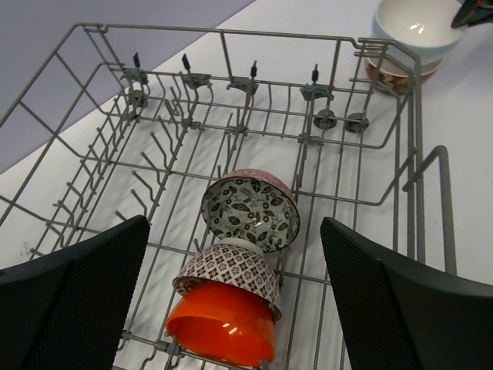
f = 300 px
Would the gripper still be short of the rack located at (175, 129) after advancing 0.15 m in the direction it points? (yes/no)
yes
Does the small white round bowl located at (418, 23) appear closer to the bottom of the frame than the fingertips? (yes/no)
no
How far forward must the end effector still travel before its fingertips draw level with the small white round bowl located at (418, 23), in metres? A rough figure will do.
0.37 m
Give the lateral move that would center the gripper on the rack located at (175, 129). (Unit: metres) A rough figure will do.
0.11 m to the left
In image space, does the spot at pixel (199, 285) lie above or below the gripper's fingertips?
below
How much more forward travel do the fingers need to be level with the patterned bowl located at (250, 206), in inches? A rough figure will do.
6 in
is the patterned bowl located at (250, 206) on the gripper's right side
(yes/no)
yes
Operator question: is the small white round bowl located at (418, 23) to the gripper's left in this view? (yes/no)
no
